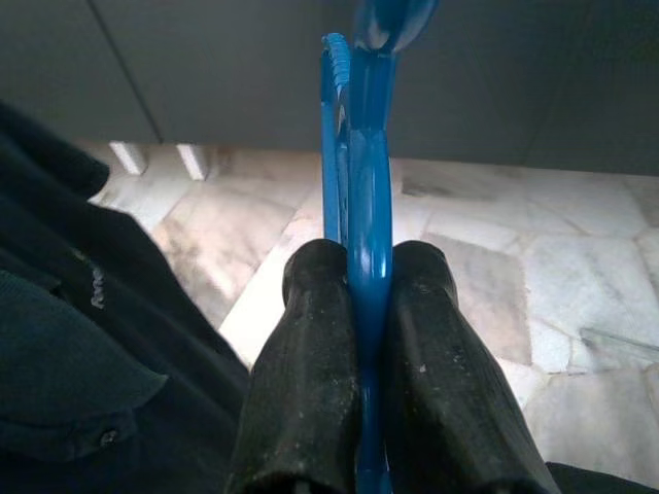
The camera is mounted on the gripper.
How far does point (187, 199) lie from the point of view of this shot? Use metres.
1.065 m
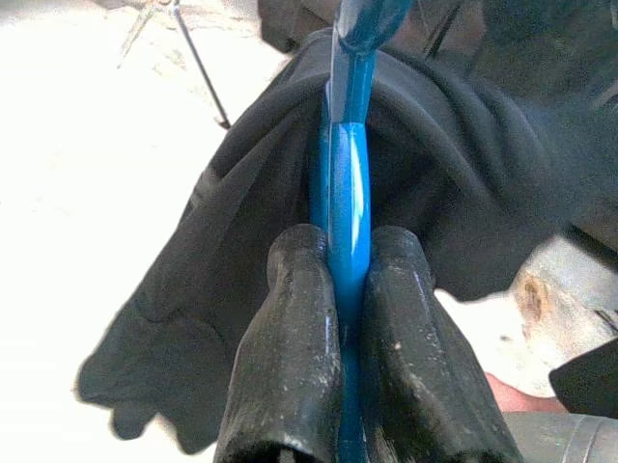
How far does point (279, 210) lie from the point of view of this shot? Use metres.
0.133 m
